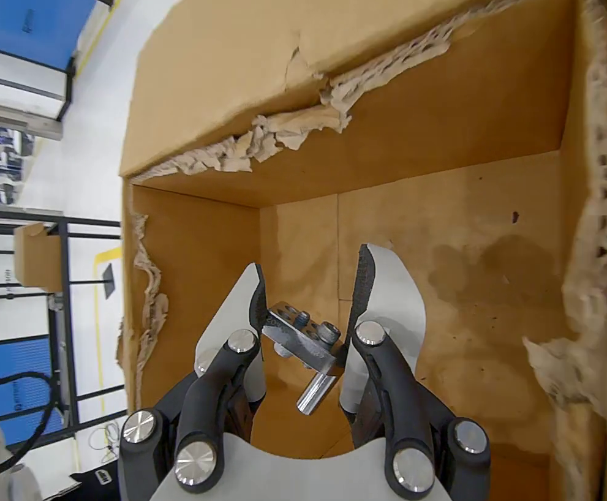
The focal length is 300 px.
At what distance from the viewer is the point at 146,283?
256 mm

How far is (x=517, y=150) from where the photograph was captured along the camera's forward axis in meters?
0.196

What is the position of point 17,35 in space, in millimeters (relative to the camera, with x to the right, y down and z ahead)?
(-2835, -2131, 2763)

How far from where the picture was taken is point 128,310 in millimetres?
247

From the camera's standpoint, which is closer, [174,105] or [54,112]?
[174,105]

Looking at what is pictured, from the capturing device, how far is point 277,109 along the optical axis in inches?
6.02

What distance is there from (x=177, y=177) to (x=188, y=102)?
2.75 inches

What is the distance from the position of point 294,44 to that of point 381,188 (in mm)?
162

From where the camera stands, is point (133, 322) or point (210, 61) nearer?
point (210, 61)

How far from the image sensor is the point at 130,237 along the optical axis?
0.251 meters

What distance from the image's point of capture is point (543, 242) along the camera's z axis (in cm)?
19.1

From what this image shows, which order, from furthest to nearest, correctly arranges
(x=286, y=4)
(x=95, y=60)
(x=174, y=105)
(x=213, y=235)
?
1. (x=95, y=60)
2. (x=213, y=235)
3. (x=174, y=105)
4. (x=286, y=4)

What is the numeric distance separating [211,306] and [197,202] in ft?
0.353

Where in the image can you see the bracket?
(298, 333)

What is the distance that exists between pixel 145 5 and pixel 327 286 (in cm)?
293.2

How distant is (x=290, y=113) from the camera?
6.02 inches

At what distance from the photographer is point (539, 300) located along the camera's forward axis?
19.2cm

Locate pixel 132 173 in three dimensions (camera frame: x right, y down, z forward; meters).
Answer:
(-0.144, -0.064, 0.248)
